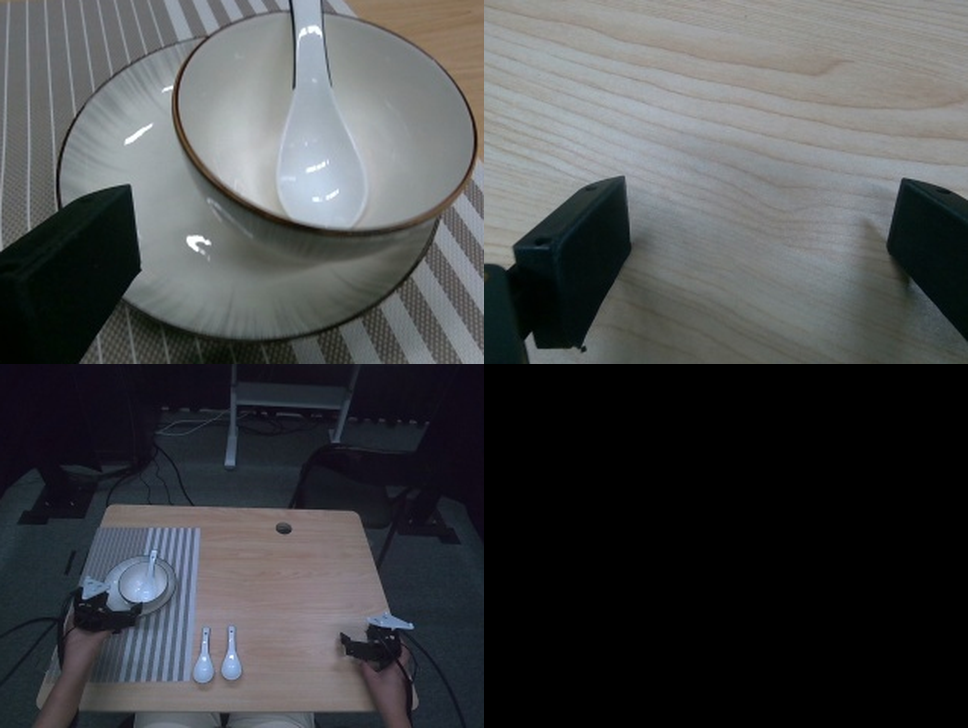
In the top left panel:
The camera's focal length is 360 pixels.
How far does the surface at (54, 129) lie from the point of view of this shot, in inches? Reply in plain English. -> The depth of the surface at (54, 129) is 8.8 inches.
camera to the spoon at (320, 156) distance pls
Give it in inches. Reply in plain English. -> From where the picture was taken, the spoon at (320, 156) is about 6.4 inches away.
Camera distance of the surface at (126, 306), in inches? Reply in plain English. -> In this image, the depth of the surface at (126, 306) is roughly 6.4 inches.
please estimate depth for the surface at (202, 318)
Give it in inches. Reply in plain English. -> From the viewpoint of this photo, the surface at (202, 318) is 5.3 inches away.
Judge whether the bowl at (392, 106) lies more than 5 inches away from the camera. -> yes
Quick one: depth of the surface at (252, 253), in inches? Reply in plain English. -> In camera coordinates, the surface at (252, 253) has a depth of 6.7 inches.
